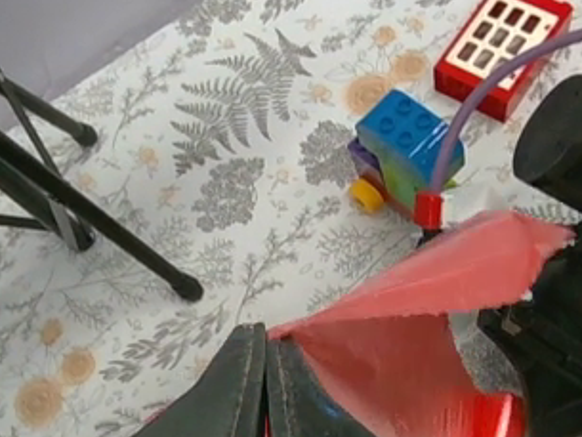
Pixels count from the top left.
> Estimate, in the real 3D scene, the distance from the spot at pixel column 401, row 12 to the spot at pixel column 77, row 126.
It comes to 290 millimetres.
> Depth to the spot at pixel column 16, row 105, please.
I'd estimate 519 millimetres.
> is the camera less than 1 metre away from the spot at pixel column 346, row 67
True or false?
true
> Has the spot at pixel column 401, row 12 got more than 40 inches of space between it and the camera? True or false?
false
